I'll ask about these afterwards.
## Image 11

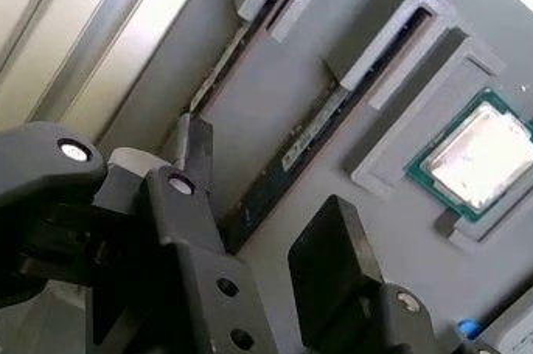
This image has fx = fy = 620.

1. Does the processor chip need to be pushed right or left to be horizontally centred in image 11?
Left
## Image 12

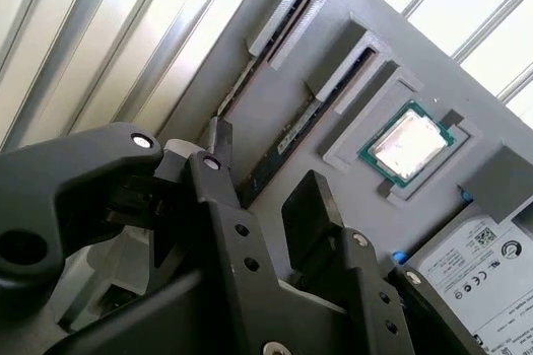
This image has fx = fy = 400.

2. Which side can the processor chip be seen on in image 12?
Right
